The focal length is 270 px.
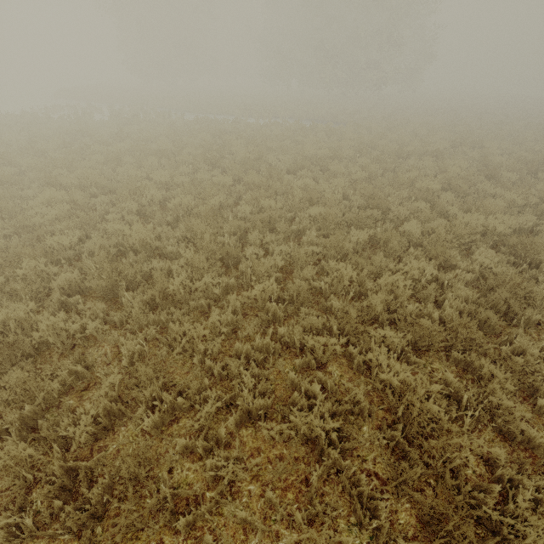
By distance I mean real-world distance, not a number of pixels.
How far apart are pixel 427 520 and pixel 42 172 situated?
13271mm

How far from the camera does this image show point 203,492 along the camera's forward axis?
2.76 meters

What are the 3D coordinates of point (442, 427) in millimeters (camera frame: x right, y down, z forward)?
(1881, 1712, 3002)

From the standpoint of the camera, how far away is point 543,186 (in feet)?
29.0

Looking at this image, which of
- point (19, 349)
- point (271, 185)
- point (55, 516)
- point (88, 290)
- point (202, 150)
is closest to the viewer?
point (55, 516)

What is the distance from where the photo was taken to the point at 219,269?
5.40 m

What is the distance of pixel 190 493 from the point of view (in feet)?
8.85

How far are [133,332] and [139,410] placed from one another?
1470 mm

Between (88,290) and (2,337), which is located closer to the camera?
(2,337)

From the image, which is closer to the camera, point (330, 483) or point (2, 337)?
point (330, 483)

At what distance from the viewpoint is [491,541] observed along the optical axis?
2318 millimetres

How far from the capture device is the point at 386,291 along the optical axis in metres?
4.81

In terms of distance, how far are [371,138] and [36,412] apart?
15597mm

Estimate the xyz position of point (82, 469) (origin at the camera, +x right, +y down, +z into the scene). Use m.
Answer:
(-1.98, 2.06, 2.84)

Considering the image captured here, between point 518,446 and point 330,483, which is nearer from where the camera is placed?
point 330,483

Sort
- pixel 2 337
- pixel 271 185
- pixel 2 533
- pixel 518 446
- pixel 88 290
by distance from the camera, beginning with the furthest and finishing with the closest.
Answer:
pixel 271 185
pixel 88 290
pixel 2 337
pixel 518 446
pixel 2 533

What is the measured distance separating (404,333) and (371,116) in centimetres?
2316

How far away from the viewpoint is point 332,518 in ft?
8.51

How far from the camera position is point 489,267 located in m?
5.58

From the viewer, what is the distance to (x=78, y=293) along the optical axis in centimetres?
501

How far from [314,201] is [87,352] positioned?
245 inches
